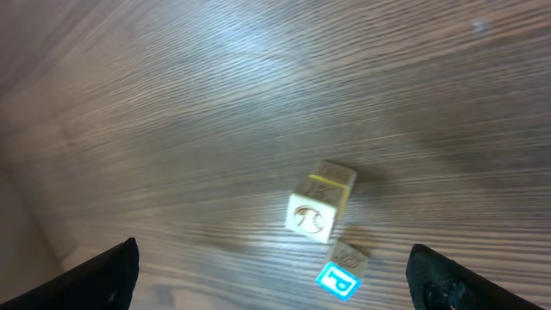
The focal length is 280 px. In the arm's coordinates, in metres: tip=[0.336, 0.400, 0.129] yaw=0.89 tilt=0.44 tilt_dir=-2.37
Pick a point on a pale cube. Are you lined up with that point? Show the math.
Pale cube: pixel (320, 207)
Spot straight below the gripper: (352, 139)
Gap right in the picture ≈ -0.004 m
Gap up in the picture ≈ -0.028 m
Picture right, in the arm's axes = (cos(yaw), sin(yaw)) = (cos(0.89), sin(0.89)) = (0.629, 0.777)
Picture up, in the arm's axes = (-sin(yaw), cos(yaw)) = (-0.777, 0.629)
Move = gap right * picture right + gap up * picture up = -0.004 * (0.629, 0.777) + (-0.028) * (-0.777, 0.629) = (0.019, -0.021) m
Target = tip + move = (0.336, 0.400) + (0.019, -0.021) = (0.355, 0.379) m
Distance to move = sqrt(0.019^2 + (-0.021)^2) = 0.028 m
Lined up (within 0.02 m)? 0.028 >= 0.02, so no
